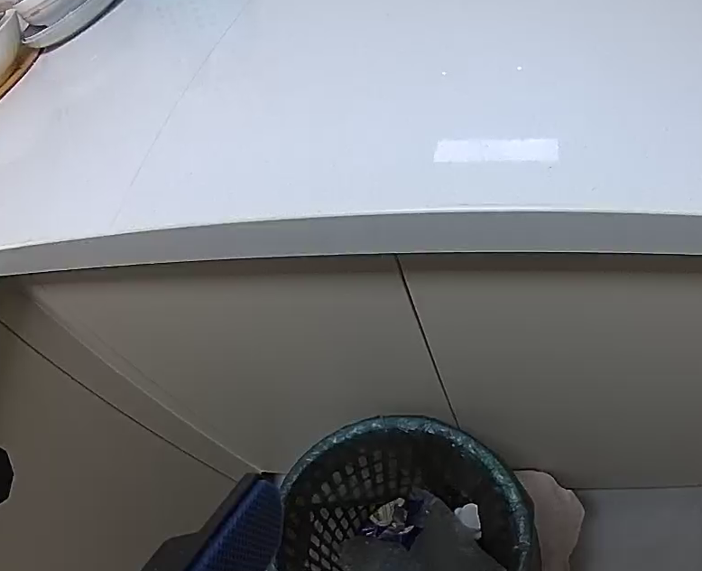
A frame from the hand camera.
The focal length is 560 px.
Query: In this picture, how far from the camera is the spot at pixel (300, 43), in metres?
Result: ~0.465 m
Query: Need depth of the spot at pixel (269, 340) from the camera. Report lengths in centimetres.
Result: ~52.9 cm
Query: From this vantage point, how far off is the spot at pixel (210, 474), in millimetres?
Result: ~893 mm
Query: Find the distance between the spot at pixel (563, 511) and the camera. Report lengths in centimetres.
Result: ~73.5 cm
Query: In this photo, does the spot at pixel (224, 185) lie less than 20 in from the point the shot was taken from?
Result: Yep
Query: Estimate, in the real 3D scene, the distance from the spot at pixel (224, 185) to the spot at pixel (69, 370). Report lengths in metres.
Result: ~0.385 m
